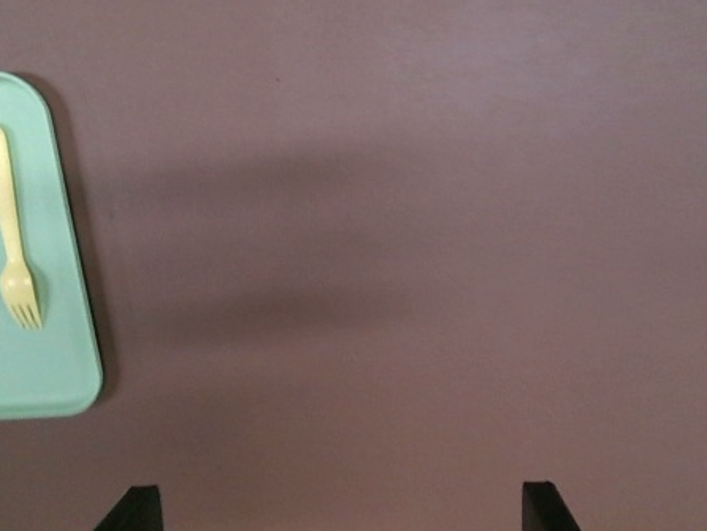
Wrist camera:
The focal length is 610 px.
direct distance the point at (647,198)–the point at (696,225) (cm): 4.3
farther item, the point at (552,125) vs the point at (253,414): point at (253,414)
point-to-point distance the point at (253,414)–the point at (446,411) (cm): 15.7
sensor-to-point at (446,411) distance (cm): 49.0
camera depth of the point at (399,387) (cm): 48.8
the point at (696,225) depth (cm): 43.7
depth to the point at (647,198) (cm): 43.5
